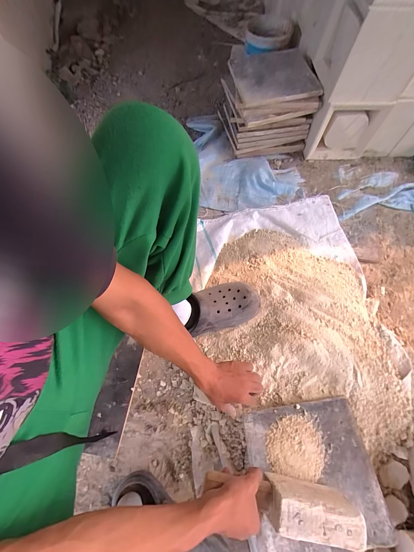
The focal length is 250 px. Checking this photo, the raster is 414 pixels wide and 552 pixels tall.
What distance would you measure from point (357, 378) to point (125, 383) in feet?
1.674

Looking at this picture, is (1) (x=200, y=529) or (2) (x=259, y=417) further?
(2) (x=259, y=417)

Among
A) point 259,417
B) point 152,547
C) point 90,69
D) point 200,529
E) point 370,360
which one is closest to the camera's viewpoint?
point 152,547

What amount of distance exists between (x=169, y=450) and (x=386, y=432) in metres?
0.485

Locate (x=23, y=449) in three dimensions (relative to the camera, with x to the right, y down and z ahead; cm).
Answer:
(-20.9, 19.7, 27.9)

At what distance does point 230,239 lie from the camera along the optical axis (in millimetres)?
782

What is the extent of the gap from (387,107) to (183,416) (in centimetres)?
107.9

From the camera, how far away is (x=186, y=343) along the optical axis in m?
0.399

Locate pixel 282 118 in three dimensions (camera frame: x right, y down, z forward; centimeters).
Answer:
(24.4, -50.9, 79.4)

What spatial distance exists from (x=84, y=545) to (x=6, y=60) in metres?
1.178

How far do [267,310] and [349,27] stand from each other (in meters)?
0.843

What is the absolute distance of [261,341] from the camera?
60.6 cm

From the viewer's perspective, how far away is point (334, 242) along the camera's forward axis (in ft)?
2.518

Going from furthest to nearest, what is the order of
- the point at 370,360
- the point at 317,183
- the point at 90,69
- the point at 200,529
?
1. the point at 90,69
2. the point at 317,183
3. the point at 370,360
4. the point at 200,529

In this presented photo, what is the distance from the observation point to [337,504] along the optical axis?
15.33 inches

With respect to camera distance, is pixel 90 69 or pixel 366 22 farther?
pixel 90 69

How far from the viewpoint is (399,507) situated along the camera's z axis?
493 millimetres

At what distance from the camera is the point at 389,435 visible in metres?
0.539

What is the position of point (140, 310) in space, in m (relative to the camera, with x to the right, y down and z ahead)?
(-0.089, 0.046, 0.327)

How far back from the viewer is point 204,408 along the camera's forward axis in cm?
58.8

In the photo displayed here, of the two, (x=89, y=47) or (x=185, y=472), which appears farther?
(x=89, y=47)

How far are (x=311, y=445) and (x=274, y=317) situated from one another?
0.274 metres

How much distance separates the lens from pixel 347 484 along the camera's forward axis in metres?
0.476
